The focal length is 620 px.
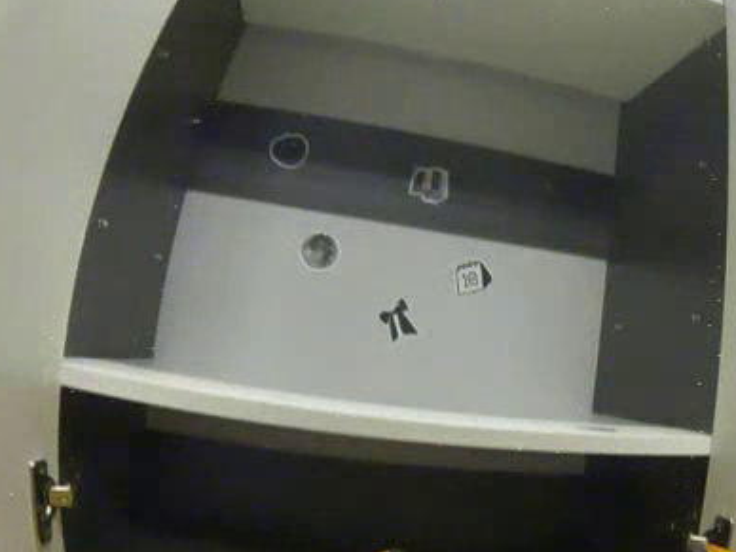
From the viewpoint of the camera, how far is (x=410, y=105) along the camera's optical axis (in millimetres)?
665

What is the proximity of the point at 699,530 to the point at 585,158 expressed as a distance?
48.0 cm

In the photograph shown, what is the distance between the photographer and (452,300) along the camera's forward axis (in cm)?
64.2

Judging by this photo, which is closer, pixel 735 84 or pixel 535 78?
pixel 735 84

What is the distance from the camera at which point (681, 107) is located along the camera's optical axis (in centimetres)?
52.1

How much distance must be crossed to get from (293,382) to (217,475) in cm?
13.8

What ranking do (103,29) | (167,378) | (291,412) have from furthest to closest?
(167,378) → (291,412) → (103,29)

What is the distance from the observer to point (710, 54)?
1.582 ft

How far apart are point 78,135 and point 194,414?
37.8 cm

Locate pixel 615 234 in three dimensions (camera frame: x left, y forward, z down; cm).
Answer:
(-27.2, 64.2, -5.4)

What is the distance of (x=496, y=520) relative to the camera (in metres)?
0.600

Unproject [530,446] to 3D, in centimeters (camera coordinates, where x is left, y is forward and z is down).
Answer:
(-9.7, 36.3, 12.2)

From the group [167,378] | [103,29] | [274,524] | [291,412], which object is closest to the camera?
[103,29]

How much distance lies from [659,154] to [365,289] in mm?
339

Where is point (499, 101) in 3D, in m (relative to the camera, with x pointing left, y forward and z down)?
(-0.141, 0.669, -0.228)

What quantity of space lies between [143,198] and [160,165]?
1.72 inches

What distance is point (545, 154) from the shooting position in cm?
66.6

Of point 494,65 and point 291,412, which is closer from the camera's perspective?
point 291,412

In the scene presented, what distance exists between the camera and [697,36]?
0.502 m

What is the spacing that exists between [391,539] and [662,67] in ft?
2.121

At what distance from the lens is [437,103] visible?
0.666 m

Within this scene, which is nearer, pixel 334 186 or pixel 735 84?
pixel 735 84

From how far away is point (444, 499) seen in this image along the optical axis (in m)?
0.601
